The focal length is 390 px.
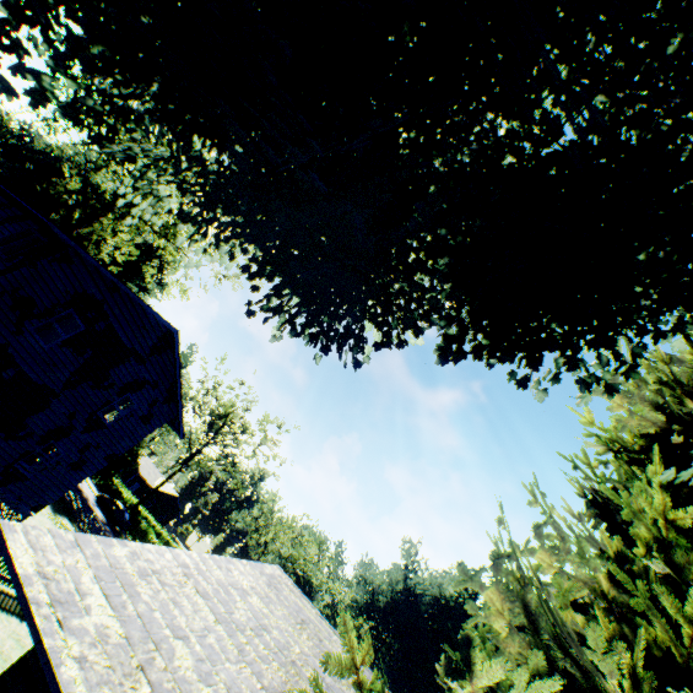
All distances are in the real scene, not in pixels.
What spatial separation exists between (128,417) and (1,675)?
1633 centimetres

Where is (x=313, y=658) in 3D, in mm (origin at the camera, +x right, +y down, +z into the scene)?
(-571, 5279, 6591)

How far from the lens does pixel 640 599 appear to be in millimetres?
4975

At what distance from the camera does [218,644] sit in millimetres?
4970

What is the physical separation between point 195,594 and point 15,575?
2.55m

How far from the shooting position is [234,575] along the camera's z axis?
7170mm

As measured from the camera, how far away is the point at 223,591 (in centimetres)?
631

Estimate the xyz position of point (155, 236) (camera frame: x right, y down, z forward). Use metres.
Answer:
(-19.12, -10.99, 38.60)

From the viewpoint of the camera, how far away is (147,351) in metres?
18.2

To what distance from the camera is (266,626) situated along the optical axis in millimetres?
6366

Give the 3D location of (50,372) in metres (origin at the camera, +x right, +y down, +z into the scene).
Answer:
(-11.91, 1.04, 15.41)

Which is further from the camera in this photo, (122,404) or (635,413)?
(122,404)

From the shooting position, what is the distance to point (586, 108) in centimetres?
331

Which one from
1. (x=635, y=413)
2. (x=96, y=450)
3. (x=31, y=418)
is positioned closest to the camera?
(x=635, y=413)

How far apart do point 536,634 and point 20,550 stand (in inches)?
266

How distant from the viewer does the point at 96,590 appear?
4.19 metres

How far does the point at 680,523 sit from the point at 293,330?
6424mm

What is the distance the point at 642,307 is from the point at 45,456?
21694mm

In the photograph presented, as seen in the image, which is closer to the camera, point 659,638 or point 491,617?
point 659,638

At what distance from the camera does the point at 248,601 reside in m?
6.65

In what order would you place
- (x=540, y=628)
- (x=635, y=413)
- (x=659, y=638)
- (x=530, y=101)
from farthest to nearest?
1. (x=635, y=413)
2. (x=530, y=101)
3. (x=540, y=628)
4. (x=659, y=638)

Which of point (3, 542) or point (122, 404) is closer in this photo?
point (3, 542)

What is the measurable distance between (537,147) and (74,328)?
2076 cm
